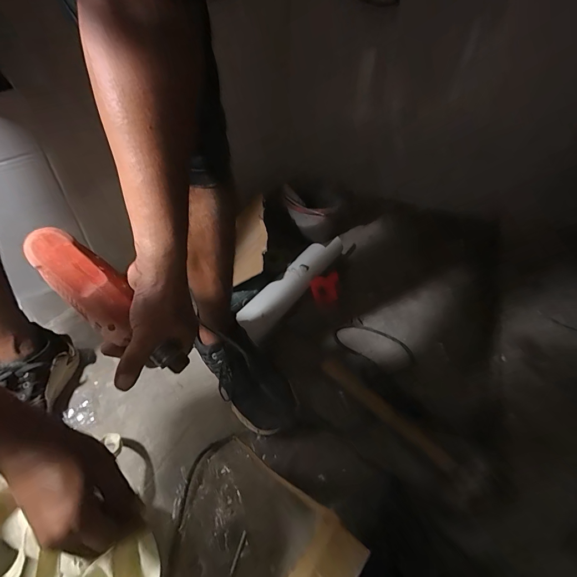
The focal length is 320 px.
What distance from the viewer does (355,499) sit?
0.47 meters

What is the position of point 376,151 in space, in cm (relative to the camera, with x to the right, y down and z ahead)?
(52.9, -82.6, 190.4)

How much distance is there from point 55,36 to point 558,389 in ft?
3.72

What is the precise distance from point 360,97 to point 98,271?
2.06m

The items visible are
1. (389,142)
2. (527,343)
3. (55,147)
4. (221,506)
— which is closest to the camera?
(221,506)

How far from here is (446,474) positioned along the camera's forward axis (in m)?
0.49

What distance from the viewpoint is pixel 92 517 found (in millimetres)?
283

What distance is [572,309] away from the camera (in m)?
0.80

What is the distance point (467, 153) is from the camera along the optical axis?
144.6 cm

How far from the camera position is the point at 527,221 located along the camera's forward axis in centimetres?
118.6

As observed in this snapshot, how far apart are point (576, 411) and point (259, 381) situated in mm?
598

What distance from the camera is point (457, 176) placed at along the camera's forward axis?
1.51 metres

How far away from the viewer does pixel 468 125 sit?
1.38 m

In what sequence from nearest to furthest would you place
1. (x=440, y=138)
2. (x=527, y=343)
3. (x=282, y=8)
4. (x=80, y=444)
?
1. (x=80, y=444)
2. (x=527, y=343)
3. (x=282, y=8)
4. (x=440, y=138)

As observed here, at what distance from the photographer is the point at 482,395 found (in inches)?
26.20

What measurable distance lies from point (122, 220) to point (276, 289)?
0.39 metres

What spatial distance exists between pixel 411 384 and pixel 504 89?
108.8 cm

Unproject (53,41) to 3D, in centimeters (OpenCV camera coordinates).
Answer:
(-40.5, -42.5, 54.6)

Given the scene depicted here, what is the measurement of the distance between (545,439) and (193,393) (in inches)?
25.35

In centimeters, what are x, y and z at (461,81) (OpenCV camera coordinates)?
(72.9, -87.2, 133.5)

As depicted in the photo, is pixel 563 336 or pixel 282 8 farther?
pixel 282 8

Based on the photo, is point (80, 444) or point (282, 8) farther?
point (282, 8)

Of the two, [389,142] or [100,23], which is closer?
[100,23]
